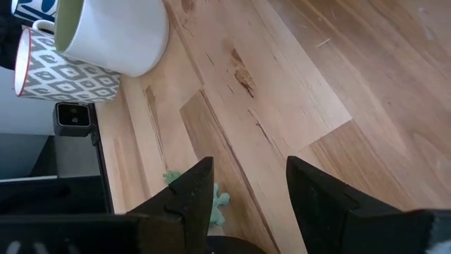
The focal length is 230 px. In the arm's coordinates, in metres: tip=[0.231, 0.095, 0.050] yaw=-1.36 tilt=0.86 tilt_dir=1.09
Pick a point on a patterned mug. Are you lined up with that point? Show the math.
Patterned mug: pixel (55, 77)
Going straight down, the gripper lands at: (305, 165)
Offset right in the picture ≈ -0.260 m
Offset up in the picture ≈ 0.099 m
Picture right, in the arm's axes = (cos(yaw), sin(yaw)) = (cos(-1.36), sin(-1.36)) = (0.209, -0.978)
Picture up, in the arm's axes = (-sin(yaw), cos(yaw)) = (0.978, 0.209)
Move = offset right · picture right + offset up · picture up = -0.260 · (0.209, -0.978) + 0.099 · (0.978, 0.209) = (0.042, 0.275) m
Goal = tip + move = (0.231, 0.095) + (0.042, 0.275) = (0.273, 0.370) m
Distance to move = √(0.042² + 0.275²) = 0.278 m
Lined up (within 0.02 m)? 0.278 ≥ 0.02, so no
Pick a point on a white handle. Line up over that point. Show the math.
White handle: pixel (38, 24)
Going straight down, the gripper lands at: (305, 165)
Offset right in the picture ≈ -0.291 m
Offset up in the picture ≈ 0.172 m
Picture right, in the arm's axes = (cos(yaw), sin(yaw)) = (cos(-1.36), sin(-1.36)) = (0.209, -0.978)
Picture up, in the arm's axes = (-sin(yaw), cos(yaw)) = (0.978, 0.209)
Move = offset right · picture right + offset up · picture up = -0.291 · (0.209, -0.978) + 0.172 · (0.978, 0.209) = (0.107, 0.321) m
Goal = tip + move = (0.231, 0.095) + (0.107, 0.321) = (0.338, 0.416) m
Distance to move = √(0.107² + 0.321²) = 0.338 m
Lined up before the move (within 0.02 m)? 0.338 ≥ 0.02, so no
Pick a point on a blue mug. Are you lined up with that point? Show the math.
Blue mug: pixel (30, 13)
Going straight down, the gripper lands at: (305, 165)
Offset right in the picture ≈ -0.363 m
Offset up in the picture ≈ 0.219 m
Picture right, in the arm's axes = (cos(yaw), sin(yaw)) = (cos(-1.36), sin(-1.36)) = (0.209, -0.978)
Picture up, in the arm's axes = (-sin(yaw), cos(yaw)) = (0.978, 0.209)
Move = offset right · picture right + offset up · picture up = -0.363 · (0.209, -0.978) + 0.219 · (0.978, 0.209) = (0.138, 0.401) m
Goal = tip + move = (0.231, 0.095) + (0.138, 0.401) = (0.369, 0.496) m
Distance to move = √(0.138² + 0.401²) = 0.424 m
Lined up (within 0.02 m)? 0.424 ≥ 0.02, so no
